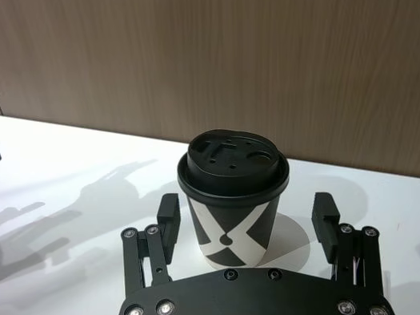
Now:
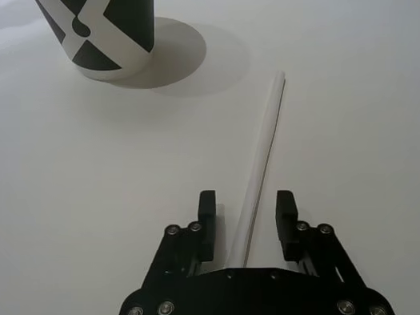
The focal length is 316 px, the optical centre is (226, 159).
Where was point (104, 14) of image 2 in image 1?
[246, 232]
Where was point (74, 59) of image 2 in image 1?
[209, 256]
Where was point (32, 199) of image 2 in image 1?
out of view
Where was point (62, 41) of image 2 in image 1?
[203, 243]
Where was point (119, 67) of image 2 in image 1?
[244, 264]
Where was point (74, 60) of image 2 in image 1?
[208, 256]
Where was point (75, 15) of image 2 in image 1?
[225, 233]
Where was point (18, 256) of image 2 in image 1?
out of view
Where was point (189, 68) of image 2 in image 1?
[297, 262]
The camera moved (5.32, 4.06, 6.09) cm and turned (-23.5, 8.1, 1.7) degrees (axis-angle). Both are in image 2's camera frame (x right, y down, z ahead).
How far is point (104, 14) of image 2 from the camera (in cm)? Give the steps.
Match in image 1: (246, 232)
Lens distortion: small
Corrected for the turn = (246, 232) rotated by (23.5, -8.1, -1.7) degrees = (201, 100)
Disparity in x = 201 - 104 = 97 px
Pixels from centre = 201 - 226 = -25 px
Depth = (focal length · move right - pixels from centre · move ahead) / disparity = (316 · 5.32 - (-25) · 6.09) / 97 = (1681.12 - (-152.25)) / 97 = 1833.37 / 97 = 18.9 cm
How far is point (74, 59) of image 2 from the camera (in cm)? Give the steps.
Match in image 1: (209, 256)
Lens distortion: small
Corrected for the turn = (209, 256) rotated by (23.5, -8.1, -1.7) degrees = (165, 125)
Disparity in x = 165 - 74 = 91 px
Pixels from centre = 165 - 226 = -61 px
Depth = (focal length · move right - pixels from centre · move ahead) / disparity = (316 · 5.32 - (-61) · 6.09) / 91 = (1681.12 - (-371.49)) / 91 = 2052.61 / 91 = 22.6 cm
